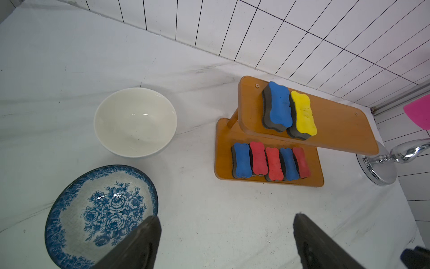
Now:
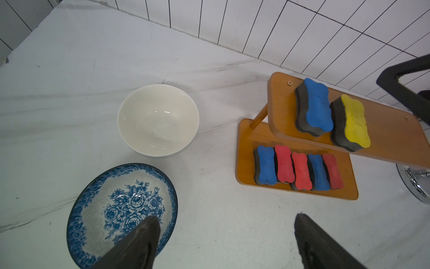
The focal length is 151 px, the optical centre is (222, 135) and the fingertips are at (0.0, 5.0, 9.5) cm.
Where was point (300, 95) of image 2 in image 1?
[266, 97]
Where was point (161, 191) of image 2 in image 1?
[141, 191]
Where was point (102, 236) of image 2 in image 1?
[83, 237]
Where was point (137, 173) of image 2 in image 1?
[116, 174]
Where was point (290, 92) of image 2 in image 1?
[258, 94]
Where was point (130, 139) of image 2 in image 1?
[108, 142]
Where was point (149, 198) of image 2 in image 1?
[130, 198]
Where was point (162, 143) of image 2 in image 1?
[141, 144]
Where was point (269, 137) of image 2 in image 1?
[245, 135]
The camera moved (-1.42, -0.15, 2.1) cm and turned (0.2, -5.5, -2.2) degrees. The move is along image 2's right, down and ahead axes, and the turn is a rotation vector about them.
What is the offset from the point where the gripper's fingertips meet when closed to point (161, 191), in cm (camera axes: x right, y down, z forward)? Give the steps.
In image 1: (141, 191)
Lens distortion: small
Without the rotation = (141, 191) rotated by (-0.2, 5.5, 2.2) degrees = (157, 186)
Parallax in y = 186 - 191 = -5 px, too small to triangulate
Estimated depth ~ 23.3 cm
Right of the camera ~ -9.5 cm
Down from the camera ~ 8.2 cm
Offset = (right, down, depth) - fingertips = (-9.5, 8.2, 23.3) - (0.0, 5.0, 9.5) = (-9.5, 3.2, 13.8) cm
If I closed now, would that point be between the fingertips? no
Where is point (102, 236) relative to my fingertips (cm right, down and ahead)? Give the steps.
In image 1: (83, 237)
Lens distortion: small, but non-square pixels can throw off triangulation
Estimated depth ~ 19.7 cm
Right of the camera ~ -15.7 cm
Down from the camera ~ 12.3 cm
Offset = (right, down, depth) - fingertips = (-15.7, 12.3, 19.7) - (0.0, 5.0, 9.5) = (-15.7, 7.3, 10.2) cm
If I closed now, would that point be between the fingertips? no
